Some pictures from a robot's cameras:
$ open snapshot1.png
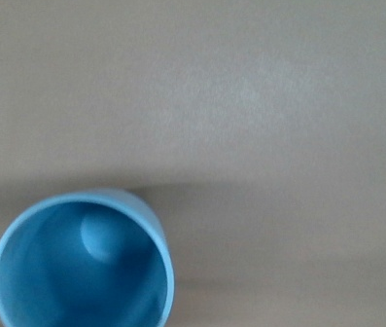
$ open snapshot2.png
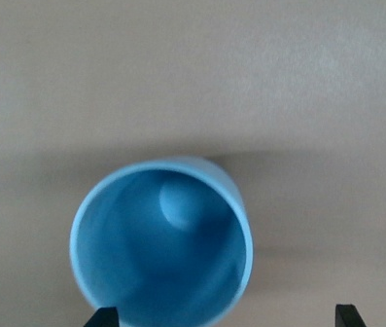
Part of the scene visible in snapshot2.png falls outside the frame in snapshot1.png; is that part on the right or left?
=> left
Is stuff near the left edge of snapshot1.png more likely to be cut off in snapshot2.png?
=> no
